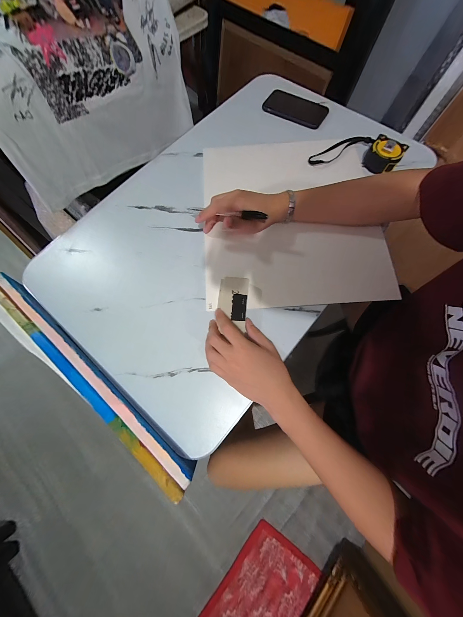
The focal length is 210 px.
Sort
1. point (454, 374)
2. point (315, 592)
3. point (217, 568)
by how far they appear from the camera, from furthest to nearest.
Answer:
point (217, 568) → point (315, 592) → point (454, 374)

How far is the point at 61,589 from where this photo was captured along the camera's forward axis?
2.590 feet

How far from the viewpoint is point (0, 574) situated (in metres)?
0.748

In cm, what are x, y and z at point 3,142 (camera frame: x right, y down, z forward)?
(-42.2, -30.7, 38.0)

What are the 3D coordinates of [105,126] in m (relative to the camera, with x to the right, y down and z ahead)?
(-0.299, -0.432, 0.486)

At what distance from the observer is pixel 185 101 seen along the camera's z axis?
0.570 m

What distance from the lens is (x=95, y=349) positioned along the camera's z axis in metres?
0.355

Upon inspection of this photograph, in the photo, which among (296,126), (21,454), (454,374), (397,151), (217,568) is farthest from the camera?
(21,454)

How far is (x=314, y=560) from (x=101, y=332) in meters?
1.090

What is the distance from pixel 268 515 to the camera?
795 millimetres

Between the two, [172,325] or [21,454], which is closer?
[172,325]

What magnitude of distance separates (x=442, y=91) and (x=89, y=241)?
104.3cm

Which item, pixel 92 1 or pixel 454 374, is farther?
pixel 92 1

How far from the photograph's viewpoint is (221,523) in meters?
0.796

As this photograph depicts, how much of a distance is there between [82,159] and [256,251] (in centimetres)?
47.9

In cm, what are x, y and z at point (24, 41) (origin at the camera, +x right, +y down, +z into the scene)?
(-34.8, -44.9, 34.6)

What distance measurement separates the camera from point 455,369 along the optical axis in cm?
26.1

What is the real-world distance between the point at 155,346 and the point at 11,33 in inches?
22.42

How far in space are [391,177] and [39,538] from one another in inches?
63.68

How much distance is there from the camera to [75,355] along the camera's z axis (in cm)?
33.4

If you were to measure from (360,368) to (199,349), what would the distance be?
347mm

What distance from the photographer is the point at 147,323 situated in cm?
37.8

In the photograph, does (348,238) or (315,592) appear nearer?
(348,238)
